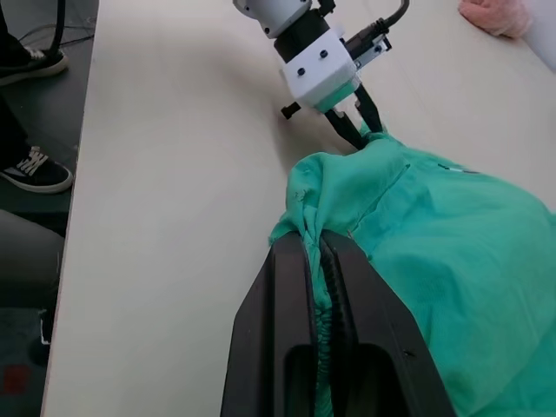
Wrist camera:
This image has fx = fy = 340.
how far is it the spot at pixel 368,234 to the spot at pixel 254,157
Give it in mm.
about 182 millimetres
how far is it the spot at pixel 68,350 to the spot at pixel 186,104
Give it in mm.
about 208 millimetres
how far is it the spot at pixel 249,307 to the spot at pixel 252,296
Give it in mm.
about 3 millimetres
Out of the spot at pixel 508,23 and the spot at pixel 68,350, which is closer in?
the spot at pixel 68,350
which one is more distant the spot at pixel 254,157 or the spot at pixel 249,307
the spot at pixel 254,157
